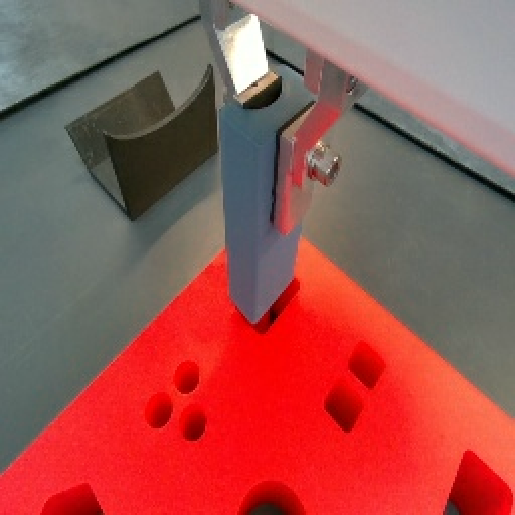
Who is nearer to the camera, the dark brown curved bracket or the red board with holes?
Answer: The red board with holes
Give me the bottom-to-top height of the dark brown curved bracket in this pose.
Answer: 6.7 cm
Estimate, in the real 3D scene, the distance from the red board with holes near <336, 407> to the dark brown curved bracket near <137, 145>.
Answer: 22.6 cm
